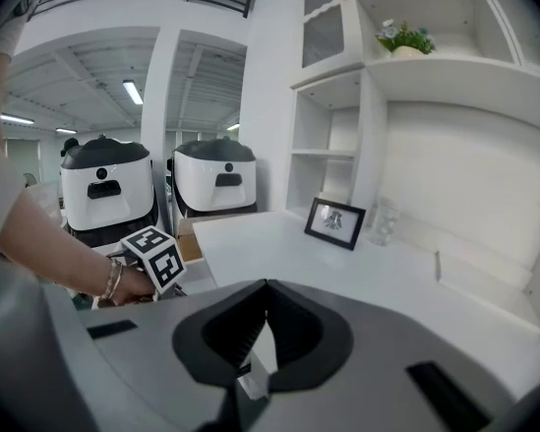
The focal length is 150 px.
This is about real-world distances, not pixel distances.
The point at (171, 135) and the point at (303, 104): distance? The point at (171, 135) and the point at (303, 104) are 613.3 cm apart.
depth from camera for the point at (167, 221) Looking through the camera, the point at (167, 221) is about 135.7 cm away.
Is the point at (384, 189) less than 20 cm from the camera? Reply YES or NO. NO
